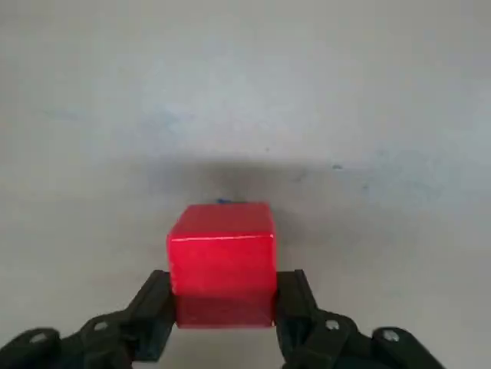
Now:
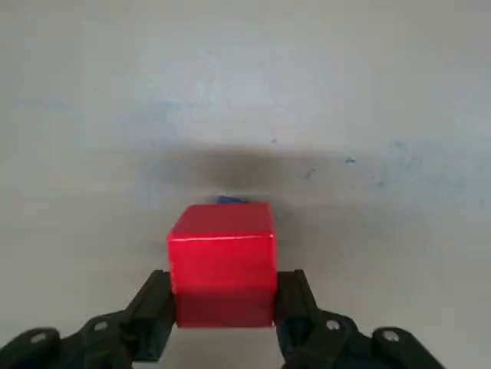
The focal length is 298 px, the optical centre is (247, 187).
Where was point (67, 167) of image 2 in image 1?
[74, 173]
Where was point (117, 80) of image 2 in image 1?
[123, 93]
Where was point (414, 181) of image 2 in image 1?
[399, 187]
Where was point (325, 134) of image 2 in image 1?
[316, 143]
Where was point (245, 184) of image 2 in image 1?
[241, 189]
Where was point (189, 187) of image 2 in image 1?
[188, 192]
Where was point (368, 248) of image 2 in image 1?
[358, 251]
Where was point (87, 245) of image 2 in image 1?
[91, 248]
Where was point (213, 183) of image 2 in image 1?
[211, 189]
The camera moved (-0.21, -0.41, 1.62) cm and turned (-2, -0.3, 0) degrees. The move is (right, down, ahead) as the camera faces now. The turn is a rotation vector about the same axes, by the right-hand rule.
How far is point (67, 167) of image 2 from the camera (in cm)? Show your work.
In image 1: (74, 173)
Lens distortion: small
Without the rotation = (74, 173) rotated by (2, 0.3, 0) degrees = (76, 163)
Shift in x = 76 - 67 = 9 px, too small to triangulate
Depth ≈ 23.1 cm
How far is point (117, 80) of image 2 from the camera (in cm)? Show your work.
In image 1: (123, 93)
Lens distortion: small
Without the rotation = (123, 93) rotated by (2, 0.3, 0) degrees = (123, 82)
Shift in x = 123 - 117 = 6 px, too small to triangulate
Depth ≈ 21.9 cm
